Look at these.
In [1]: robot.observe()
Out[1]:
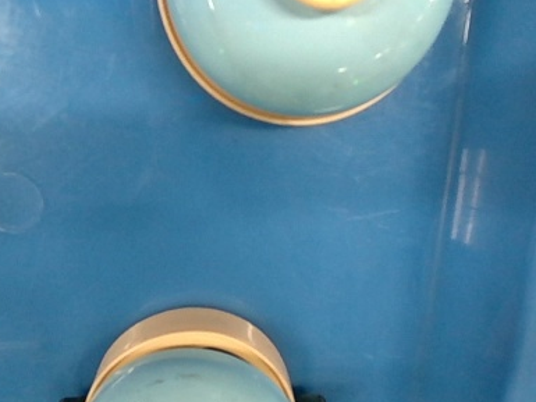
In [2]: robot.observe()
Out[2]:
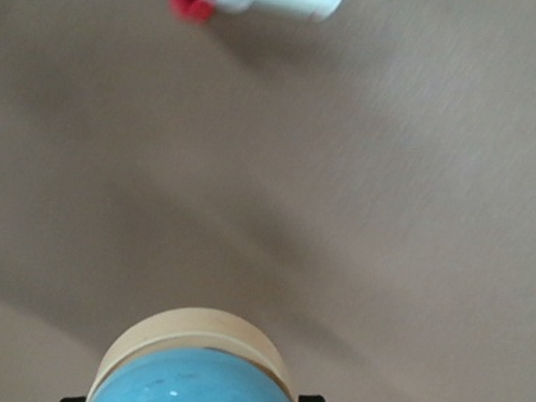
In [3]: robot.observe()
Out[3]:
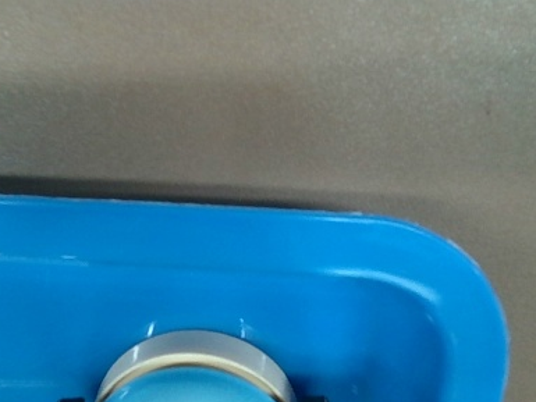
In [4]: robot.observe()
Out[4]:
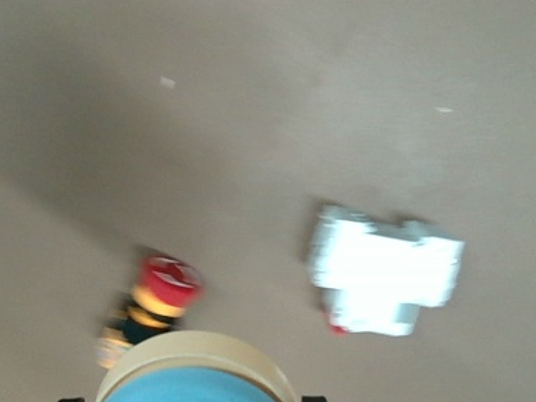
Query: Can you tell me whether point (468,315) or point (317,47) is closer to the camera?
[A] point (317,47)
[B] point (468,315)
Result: A
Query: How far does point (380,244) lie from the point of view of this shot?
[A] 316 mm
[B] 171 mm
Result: A
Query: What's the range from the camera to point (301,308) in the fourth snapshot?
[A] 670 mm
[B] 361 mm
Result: B
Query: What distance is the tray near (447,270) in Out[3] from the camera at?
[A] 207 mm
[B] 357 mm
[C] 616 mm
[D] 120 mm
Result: D
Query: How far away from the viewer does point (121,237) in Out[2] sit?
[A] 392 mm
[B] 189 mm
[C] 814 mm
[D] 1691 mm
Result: B
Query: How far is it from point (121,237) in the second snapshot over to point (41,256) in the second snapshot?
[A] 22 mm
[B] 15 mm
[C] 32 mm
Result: C
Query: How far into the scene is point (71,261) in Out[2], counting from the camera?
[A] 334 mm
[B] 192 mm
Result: B
